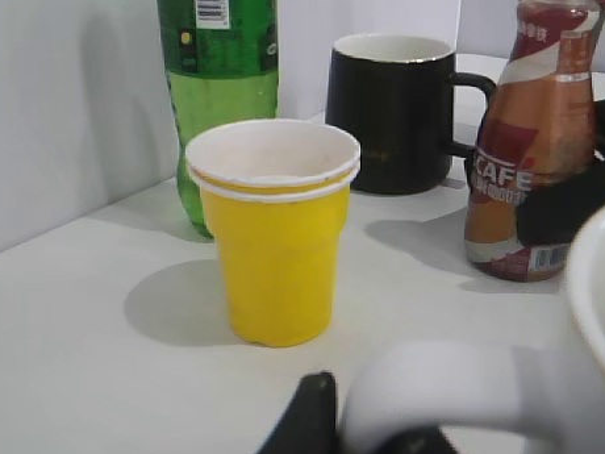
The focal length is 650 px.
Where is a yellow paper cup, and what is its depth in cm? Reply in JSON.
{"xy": [276, 238], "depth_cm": 25.1}
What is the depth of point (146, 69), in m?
0.401
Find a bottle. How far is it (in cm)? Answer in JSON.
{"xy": [217, 11], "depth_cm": 30.3}
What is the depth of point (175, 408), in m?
0.250
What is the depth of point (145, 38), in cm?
39.4
